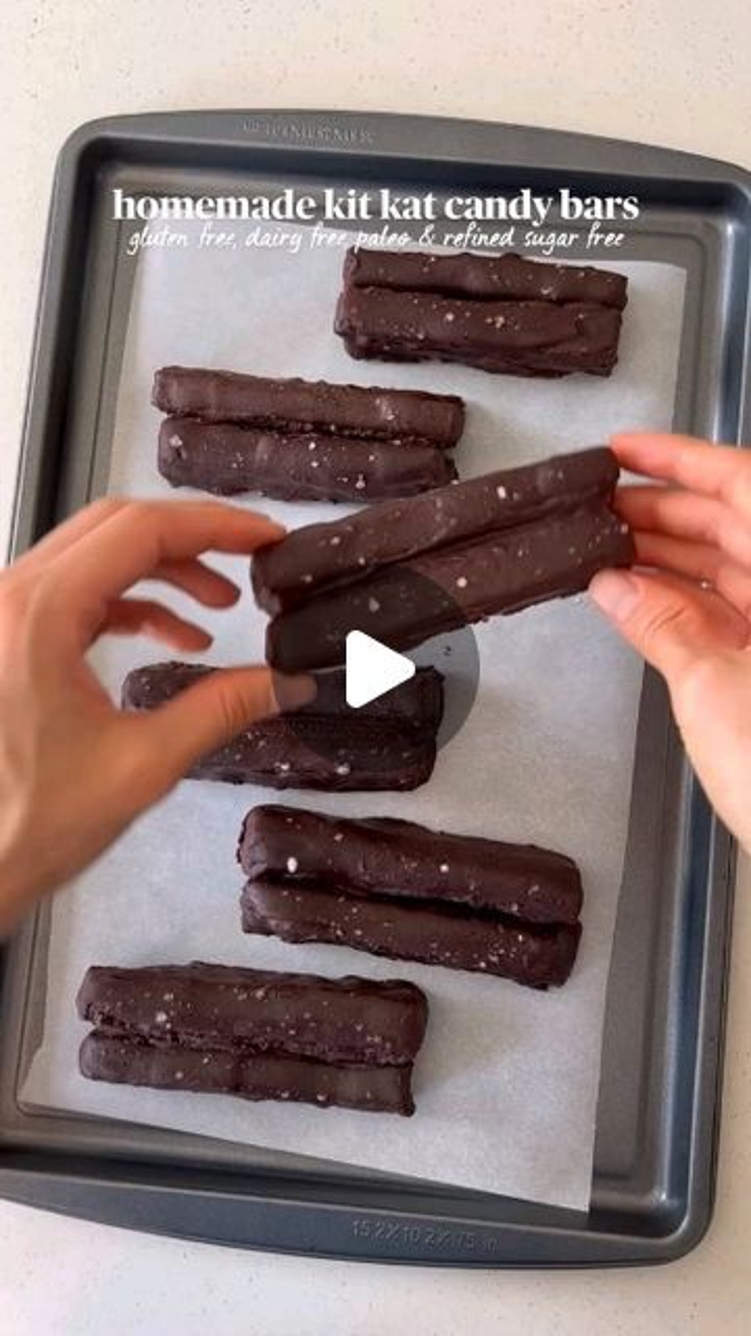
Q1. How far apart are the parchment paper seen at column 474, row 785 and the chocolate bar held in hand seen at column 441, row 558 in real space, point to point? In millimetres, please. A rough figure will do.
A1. 100mm.

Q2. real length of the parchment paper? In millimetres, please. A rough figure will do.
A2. 322mm.

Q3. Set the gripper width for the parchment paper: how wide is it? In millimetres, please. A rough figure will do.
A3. 182mm.

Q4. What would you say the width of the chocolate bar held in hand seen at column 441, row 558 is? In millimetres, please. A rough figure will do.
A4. 43mm.

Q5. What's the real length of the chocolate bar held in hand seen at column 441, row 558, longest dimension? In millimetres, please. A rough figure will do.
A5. 115mm.

